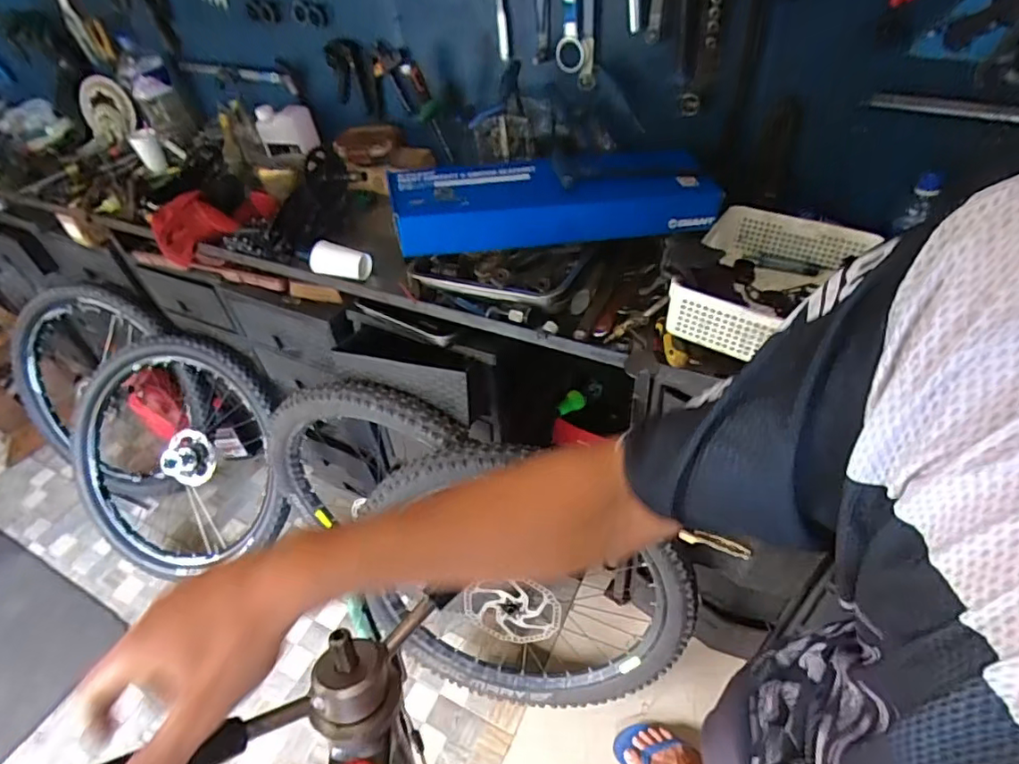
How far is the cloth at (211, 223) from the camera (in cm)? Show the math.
Edges: (163, 258), (270, 195)
Actual size: about 28.4 cm
Size in the image = sqrt((270 - 163)^2 + (258 - 195)^2) = 124 px
Focal length: about 550 px
Distance from the camera = focal length * actual size / size in the image = 550 * 28.4 / 124 = 126.0 cm
